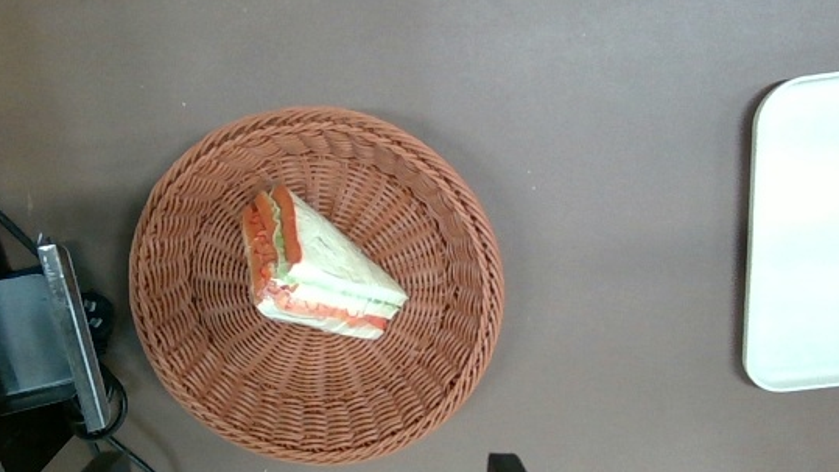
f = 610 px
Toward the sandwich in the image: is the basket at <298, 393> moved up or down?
up
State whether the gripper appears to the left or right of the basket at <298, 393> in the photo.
right
